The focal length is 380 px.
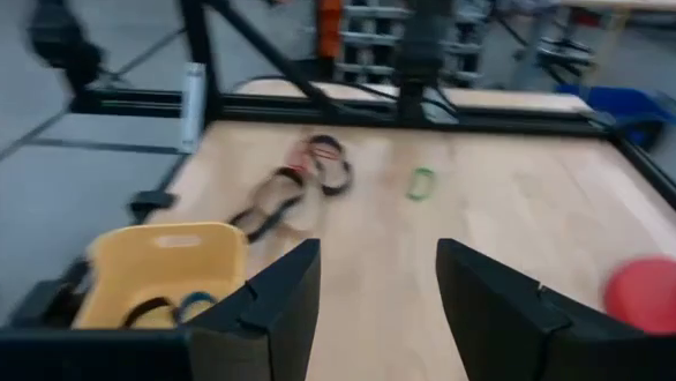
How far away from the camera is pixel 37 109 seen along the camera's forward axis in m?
2.29

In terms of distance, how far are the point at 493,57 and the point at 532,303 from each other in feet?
11.17

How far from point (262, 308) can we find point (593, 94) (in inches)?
111.45

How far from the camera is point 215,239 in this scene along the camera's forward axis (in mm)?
375

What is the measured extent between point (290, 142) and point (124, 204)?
1.35m

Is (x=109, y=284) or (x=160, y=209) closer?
(x=109, y=284)

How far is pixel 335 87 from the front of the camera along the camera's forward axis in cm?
78.2

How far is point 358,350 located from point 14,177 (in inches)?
84.45

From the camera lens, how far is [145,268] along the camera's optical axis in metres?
0.38

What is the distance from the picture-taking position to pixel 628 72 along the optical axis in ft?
9.58

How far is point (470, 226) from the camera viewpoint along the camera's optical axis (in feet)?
1.58

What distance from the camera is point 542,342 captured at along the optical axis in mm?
58

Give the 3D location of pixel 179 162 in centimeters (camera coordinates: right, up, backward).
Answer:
(-24.6, 4.4, -57.8)

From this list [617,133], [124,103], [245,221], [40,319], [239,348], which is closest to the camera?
[239,348]

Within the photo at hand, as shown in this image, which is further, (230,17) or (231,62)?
(231,62)

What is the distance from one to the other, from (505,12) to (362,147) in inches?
69.34

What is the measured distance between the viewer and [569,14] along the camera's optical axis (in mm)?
3227

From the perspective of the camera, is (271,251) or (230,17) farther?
(230,17)

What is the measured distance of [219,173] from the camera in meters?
0.56

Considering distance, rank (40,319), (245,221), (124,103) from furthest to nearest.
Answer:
(124,103)
(245,221)
(40,319)

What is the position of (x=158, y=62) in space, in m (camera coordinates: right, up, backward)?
(-1.390, 0.987, -2.877)

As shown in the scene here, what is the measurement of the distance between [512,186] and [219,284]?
42.4cm

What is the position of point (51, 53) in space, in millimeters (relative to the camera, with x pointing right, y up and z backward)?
(-467, 223, -604)
